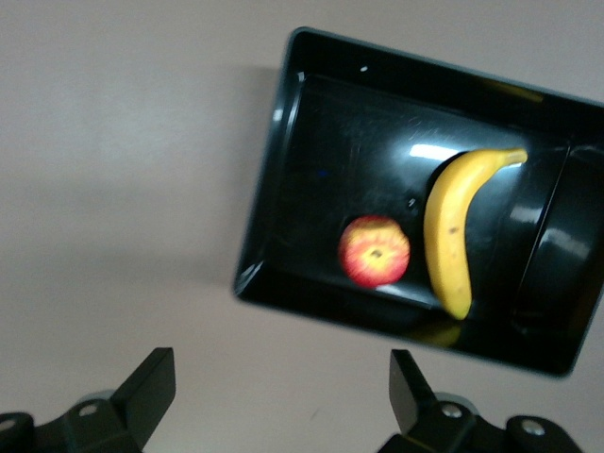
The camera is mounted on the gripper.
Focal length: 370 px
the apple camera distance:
351 mm
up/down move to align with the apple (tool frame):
up: 32 mm
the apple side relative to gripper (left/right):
right
